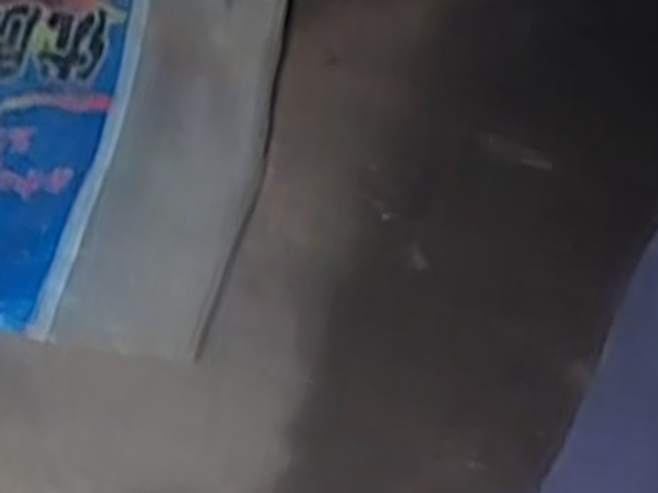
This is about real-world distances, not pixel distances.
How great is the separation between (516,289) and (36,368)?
39.6 cm

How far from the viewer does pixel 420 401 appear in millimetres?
1065

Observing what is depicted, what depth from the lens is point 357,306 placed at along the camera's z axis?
1.116m

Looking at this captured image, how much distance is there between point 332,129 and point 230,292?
0.600ft

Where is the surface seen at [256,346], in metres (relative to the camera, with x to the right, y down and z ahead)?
(-0.057, 0.079, 1.085)

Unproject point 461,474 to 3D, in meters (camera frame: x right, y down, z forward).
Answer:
(0.097, 0.168, 1.020)

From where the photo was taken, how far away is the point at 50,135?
4.013ft

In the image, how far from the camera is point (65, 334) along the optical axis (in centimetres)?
108.9

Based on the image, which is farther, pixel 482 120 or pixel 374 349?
pixel 482 120

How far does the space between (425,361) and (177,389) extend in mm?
196

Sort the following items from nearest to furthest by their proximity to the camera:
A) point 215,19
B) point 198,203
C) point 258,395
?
point 258,395, point 198,203, point 215,19

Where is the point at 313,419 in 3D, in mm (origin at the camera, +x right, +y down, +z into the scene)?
(-12, 133, 1054)

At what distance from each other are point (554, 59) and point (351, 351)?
1.128 ft

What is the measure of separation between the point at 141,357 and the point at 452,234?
0.287 meters

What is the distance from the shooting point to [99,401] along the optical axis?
1.052 meters

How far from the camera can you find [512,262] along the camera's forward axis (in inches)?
45.53

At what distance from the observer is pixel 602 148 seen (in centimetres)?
124.2

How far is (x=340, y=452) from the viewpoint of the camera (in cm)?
103.7

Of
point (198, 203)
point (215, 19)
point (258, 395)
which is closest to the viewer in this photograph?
point (258, 395)

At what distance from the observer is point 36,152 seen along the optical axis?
121.6 cm

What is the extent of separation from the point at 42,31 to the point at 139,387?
415 mm

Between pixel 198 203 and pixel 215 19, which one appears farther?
pixel 215 19
